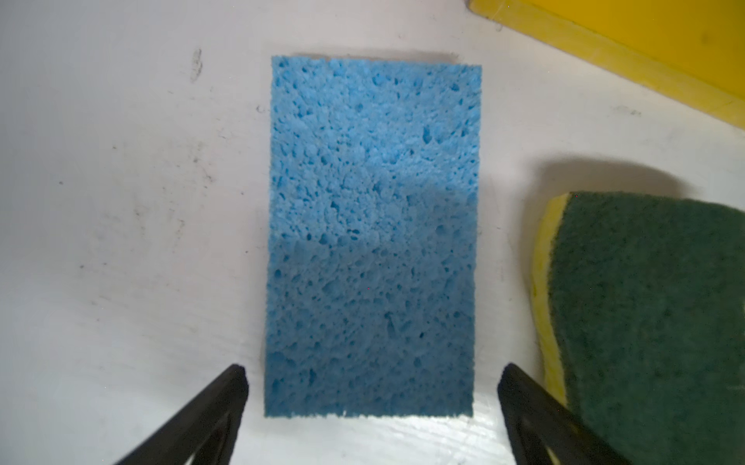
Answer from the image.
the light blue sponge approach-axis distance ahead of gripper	19mm
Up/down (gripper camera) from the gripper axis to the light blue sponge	up
